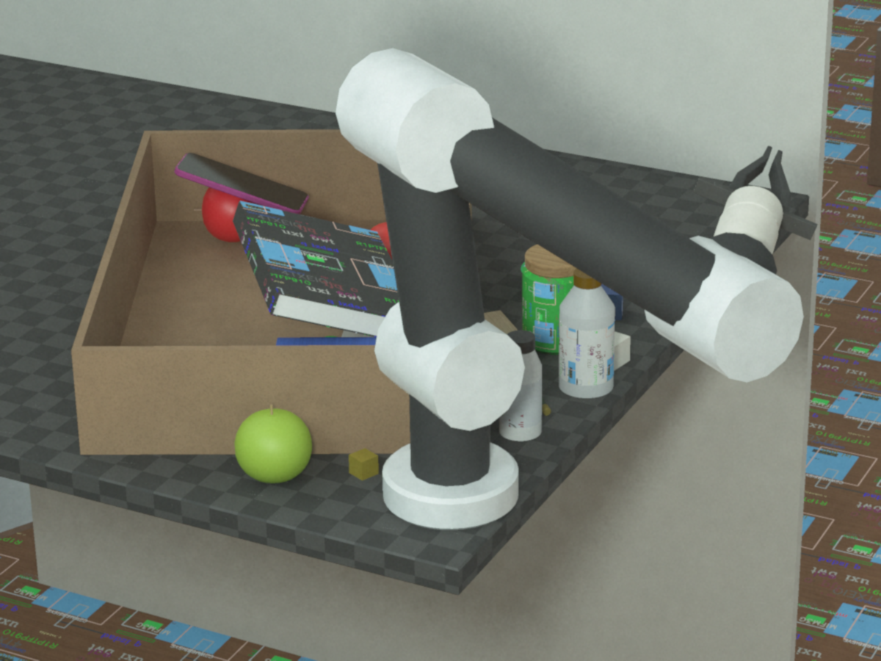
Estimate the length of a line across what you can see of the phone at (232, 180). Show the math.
Physical size: about 15.8 cm
Endpoints: (179, 162), (304, 206)
Size in pixels = sqrt((304 - 179)^2 + (206 - 162)^2) = 133 px
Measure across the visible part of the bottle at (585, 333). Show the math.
Physical size: about 5.8 cm
Endpoints: (559, 333), (613, 333)
Size in pixels = 613 - 559 = 54 px
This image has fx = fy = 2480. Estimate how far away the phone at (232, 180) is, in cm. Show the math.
Distance from the camera = focal length * physical size / size in pixels = 2480 * 15.8 / 133 = 294.6 cm
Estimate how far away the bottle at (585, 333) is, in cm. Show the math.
Distance from the camera = focal length * physical size / size in pixels = 2480 * 5.8 / 54 = 266.4 cm
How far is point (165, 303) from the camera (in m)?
2.872
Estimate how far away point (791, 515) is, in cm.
334.7
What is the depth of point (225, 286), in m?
2.913
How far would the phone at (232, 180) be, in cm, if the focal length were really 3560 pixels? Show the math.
Distance from the camera = focal length * physical size / size in pixels = 3560 * 15.8 / 133 = 422.9 cm
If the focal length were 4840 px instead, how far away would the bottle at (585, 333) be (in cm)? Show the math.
Distance from the camera = focal length * physical size / size in pixels = 4840 * 5.8 / 54 = 519.9 cm
